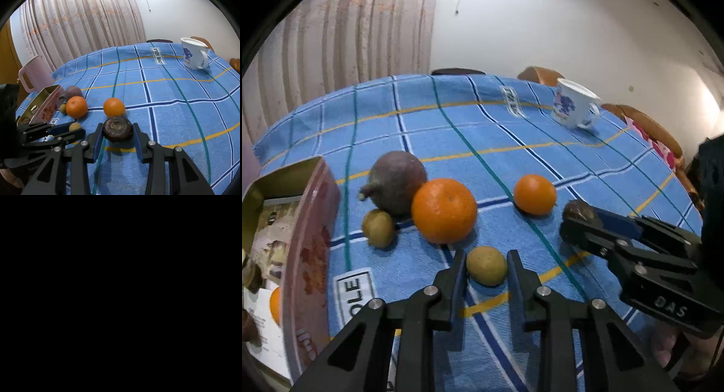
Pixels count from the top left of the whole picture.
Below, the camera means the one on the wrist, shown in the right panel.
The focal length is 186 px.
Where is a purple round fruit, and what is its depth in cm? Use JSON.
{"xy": [398, 181], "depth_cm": 11.8}
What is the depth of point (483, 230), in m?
0.15
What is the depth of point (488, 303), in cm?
11.0
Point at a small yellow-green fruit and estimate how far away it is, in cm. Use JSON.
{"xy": [486, 267], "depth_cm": 10.6}
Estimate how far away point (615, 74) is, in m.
1.61
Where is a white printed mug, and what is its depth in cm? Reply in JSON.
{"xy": [573, 105], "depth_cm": 31.4}
